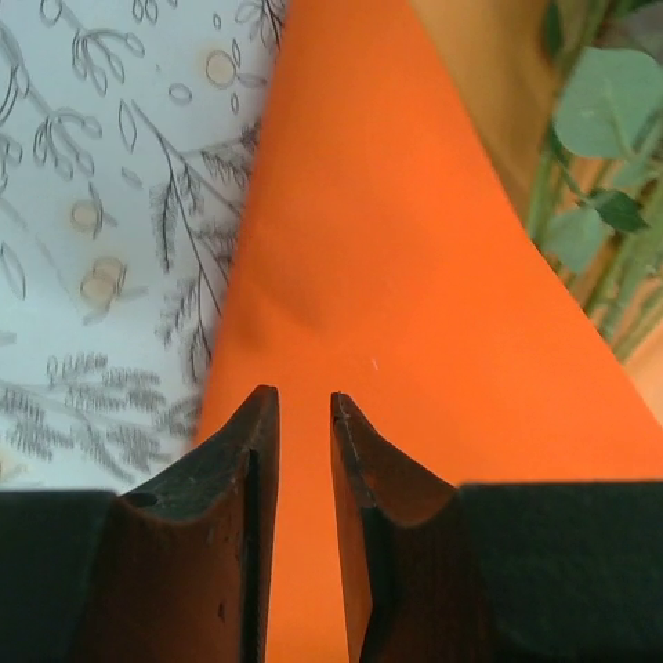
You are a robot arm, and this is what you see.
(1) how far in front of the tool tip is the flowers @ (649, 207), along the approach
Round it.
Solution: 0.08 meters
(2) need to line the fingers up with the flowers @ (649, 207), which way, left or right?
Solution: right
